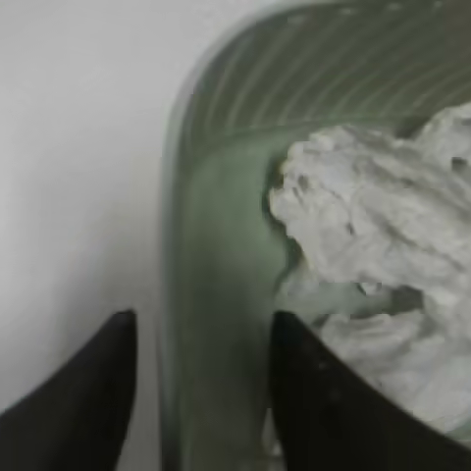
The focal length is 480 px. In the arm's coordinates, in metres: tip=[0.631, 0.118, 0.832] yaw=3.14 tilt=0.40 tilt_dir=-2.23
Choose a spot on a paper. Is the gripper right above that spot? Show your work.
Paper: pixel (380, 226)
Where the gripper would land: (165, 303)
Gap right in the picture ≈ 0.062 m
Gap up in the picture ≈ 0.029 m
Picture right, in the arm's axes = (cos(yaw), sin(yaw)) = (cos(3.14), sin(3.14)) = (-1.000, 0.002)
Picture up, in the arm's axes = (-sin(yaw), cos(yaw)) = (-0.002, -1.000)
Move = gap right · picture right + gap up · picture up = 0.062 · (-1.000, 0.002) + 0.029 · (-0.002, -1.000) = (-0.062, -0.029) m
Goal = tip + move = (0.631, 0.118) + (-0.062, -0.029) = (0.569, 0.089) m
Distance to move = √((-0.062)² + (-0.029)²) = 0.068 m
Lined up (within 0.02 m)? 0.068 ≥ 0.02, so no
